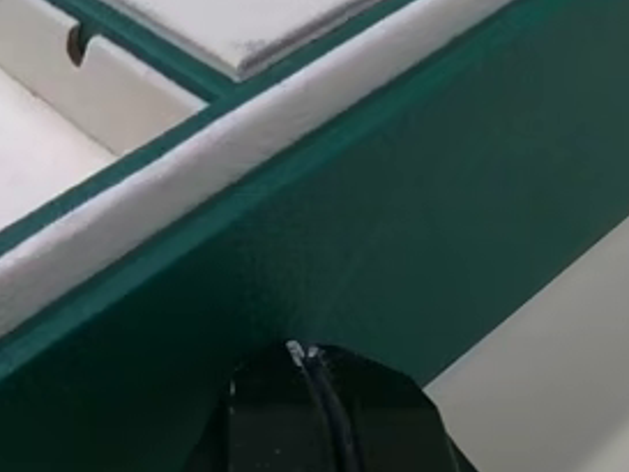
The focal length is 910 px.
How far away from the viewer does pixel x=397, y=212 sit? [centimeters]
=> 9.6 cm.
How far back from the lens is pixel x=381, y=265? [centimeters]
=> 9.9 cm.
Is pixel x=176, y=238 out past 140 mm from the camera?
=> No.
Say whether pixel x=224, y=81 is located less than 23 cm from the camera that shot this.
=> Yes.
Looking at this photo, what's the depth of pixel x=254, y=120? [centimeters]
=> 8.2 cm.
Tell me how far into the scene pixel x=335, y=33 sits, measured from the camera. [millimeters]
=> 91 mm.
